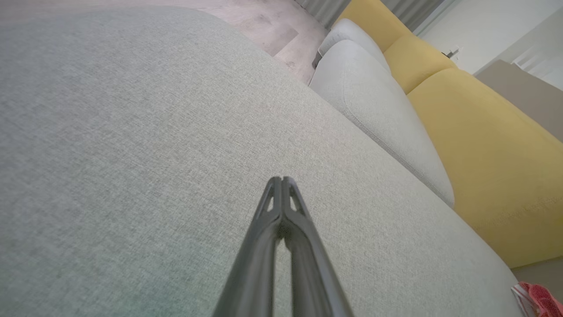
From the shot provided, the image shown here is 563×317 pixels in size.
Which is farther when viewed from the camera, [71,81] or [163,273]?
[71,81]

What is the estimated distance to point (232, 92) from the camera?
23.7 centimetres

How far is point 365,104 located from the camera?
2.075 feet

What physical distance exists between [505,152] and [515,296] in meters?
0.528

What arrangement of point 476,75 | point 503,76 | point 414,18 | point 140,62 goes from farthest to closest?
point 414,18 > point 476,75 > point 503,76 > point 140,62

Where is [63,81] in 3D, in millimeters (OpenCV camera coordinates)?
(-155, -61, 144)

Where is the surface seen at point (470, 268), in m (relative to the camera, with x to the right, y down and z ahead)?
(0.299, 0.159, 0.326)

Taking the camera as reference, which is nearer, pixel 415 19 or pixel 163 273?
pixel 163 273

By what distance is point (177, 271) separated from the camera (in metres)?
0.123

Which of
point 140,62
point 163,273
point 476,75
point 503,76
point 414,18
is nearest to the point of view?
point 163,273

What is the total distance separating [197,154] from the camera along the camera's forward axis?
168 millimetres

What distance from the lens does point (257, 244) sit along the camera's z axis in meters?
0.067

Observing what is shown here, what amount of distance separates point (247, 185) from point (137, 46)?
0.583 feet

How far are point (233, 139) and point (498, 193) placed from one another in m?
0.879

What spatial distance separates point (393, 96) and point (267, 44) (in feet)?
3.034

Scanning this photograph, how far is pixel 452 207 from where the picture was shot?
2.311ft

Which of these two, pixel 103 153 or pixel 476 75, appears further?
pixel 476 75

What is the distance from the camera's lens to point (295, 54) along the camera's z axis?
64.48 inches

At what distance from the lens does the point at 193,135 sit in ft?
0.576

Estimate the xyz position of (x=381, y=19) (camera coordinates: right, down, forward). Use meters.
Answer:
(1.094, -1.630, 2.292)

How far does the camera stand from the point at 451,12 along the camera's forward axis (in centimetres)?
229.6

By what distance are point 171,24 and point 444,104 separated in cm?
132.7

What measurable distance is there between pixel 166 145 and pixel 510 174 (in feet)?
3.178
